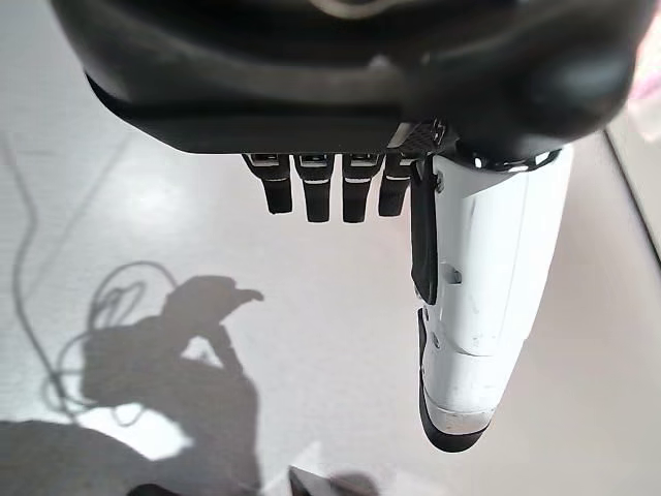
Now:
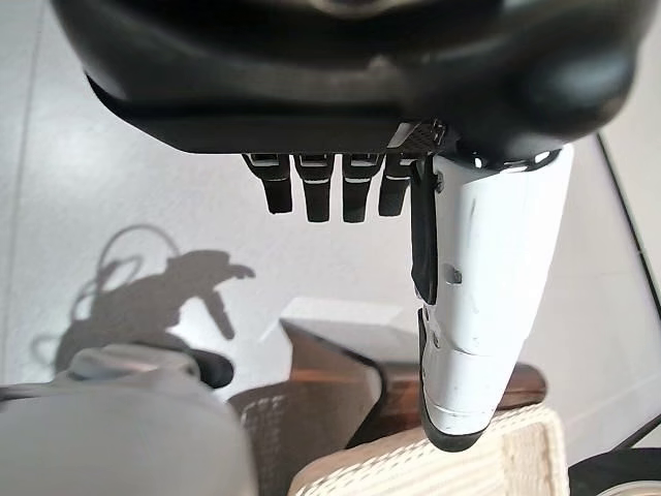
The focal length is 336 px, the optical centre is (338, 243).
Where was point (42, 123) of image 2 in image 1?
[137, 204]
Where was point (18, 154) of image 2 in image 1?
[102, 228]
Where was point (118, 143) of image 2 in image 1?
[197, 237]
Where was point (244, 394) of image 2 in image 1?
out of view
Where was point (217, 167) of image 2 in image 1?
[282, 280]
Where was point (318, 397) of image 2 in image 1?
out of view
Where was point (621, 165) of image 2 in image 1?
out of view
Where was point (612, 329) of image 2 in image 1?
out of view
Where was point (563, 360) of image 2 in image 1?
out of view
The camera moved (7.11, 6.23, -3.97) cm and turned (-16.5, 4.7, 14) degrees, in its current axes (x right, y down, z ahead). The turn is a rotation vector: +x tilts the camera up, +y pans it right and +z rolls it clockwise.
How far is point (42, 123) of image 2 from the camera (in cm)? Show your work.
Match in image 1: (137, 204)
Lens distortion: small
Corrected for the turn = (137, 204) rotated by (16.5, -4.7, -14) degrees = (68, 157)
Parallax in y = 157 - 123 = 34 px
Pixels from centre = 157 - 243 = -86 px
Depth = (focal length * move down - pixels from centre * move ahead) / parallax = (336 * 6.23 - (-86) * (-3.97)) / 34 = (2093.28 - 341.42) / 34 = 1751.86 / 34 = 51.5 cm
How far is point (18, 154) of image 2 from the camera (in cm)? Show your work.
Match in image 1: (102, 228)
Lens distortion: small
Corrected for the turn = (102, 228) rotated by (16.5, -4.7, -14) degrees = (41, 193)
Parallax in y = 193 - 154 = 39 px
Pixels from centre = 193 - 243 = -50 px
Depth = (focal length * move down - pixels from centre * move ahead) / parallax = (336 * 6.23 - (-50) * (-3.97)) / 39 = (2093.28 - 198.5) / 39 = 1894.78 / 39 = 48.6 cm
